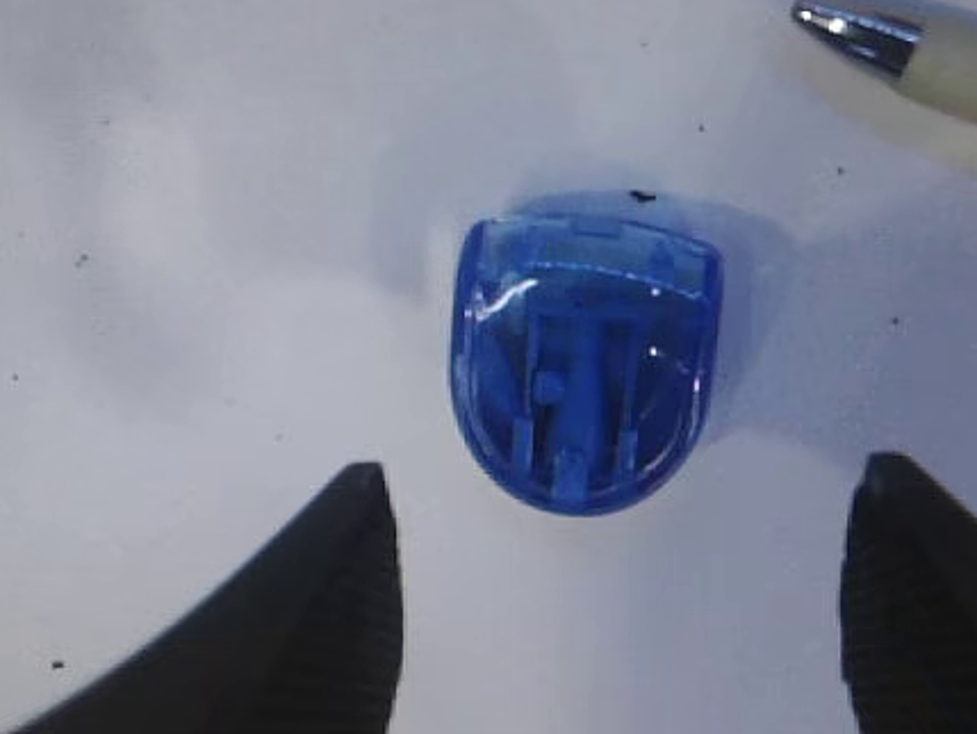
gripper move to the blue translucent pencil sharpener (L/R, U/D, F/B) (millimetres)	3 left, 2 up, 35 forward
